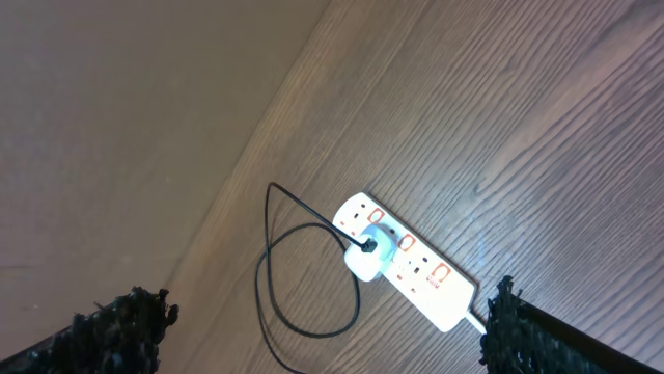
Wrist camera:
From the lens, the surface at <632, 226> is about 32.9 centimeters away.
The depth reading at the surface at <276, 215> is 58.9 centimeters.
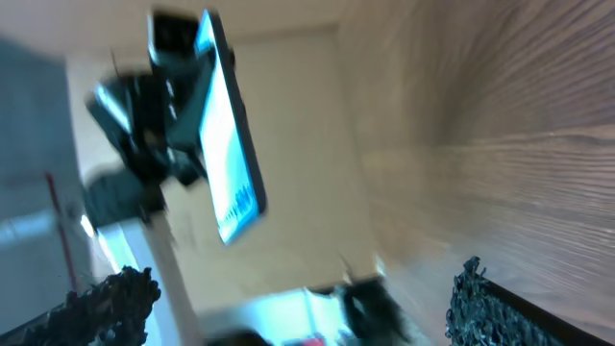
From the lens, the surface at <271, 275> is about 95.0 centimeters away.
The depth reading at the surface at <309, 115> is 93.8 centimeters.
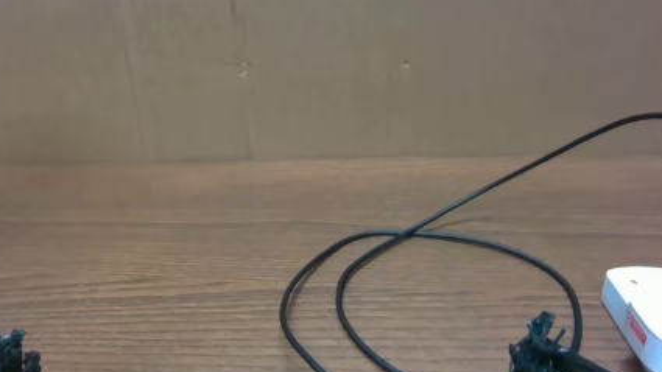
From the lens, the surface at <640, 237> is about 46.6 centimeters away.
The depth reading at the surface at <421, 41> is 58.0 centimeters.
